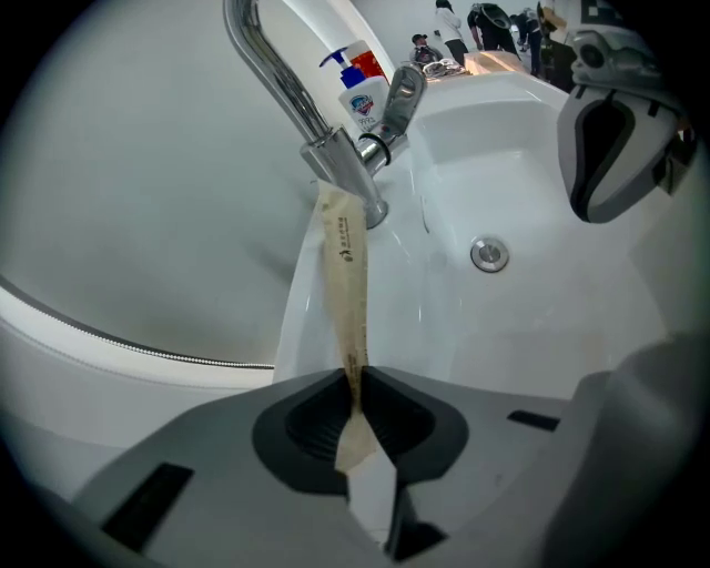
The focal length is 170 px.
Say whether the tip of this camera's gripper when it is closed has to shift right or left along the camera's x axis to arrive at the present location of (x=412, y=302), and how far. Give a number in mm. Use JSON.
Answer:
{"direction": "right", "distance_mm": 41}

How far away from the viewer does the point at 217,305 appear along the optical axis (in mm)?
198

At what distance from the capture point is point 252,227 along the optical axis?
0.809ft

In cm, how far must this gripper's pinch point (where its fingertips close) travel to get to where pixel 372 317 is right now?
4.4

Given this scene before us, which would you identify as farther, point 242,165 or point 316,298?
point 242,165

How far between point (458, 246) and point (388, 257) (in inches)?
7.10

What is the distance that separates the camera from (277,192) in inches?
11.20

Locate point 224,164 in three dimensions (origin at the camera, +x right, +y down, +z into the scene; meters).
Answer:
(-0.214, -0.196, 0.197)

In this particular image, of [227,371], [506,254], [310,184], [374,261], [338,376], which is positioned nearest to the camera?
[338,376]

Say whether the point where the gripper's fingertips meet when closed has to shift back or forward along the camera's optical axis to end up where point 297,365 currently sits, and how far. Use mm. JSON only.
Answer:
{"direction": "forward", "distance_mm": 23}

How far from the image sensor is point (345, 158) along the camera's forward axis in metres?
0.12

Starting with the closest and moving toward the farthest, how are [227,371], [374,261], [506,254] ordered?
[374,261], [227,371], [506,254]

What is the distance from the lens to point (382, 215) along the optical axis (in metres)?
0.18

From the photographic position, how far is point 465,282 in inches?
9.39

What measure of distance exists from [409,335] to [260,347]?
0.24m

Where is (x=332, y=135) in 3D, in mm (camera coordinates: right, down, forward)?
(-18, -117, 105)

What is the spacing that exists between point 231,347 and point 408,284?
0.848ft

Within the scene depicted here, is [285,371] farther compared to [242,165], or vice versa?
[242,165]

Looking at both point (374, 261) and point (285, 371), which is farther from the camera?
point (374, 261)

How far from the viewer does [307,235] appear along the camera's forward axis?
0.589ft

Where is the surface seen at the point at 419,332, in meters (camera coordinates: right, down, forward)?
(0.054, 0.040, 0.133)

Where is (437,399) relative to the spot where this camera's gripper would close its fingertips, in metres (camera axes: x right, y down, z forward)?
(0.025, -0.007, -0.055)

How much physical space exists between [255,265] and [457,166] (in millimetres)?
467

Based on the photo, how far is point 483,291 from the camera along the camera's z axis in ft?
0.73

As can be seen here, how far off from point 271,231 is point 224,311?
15.7 cm

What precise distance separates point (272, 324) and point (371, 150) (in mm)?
286

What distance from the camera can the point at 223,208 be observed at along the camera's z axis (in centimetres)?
20.4
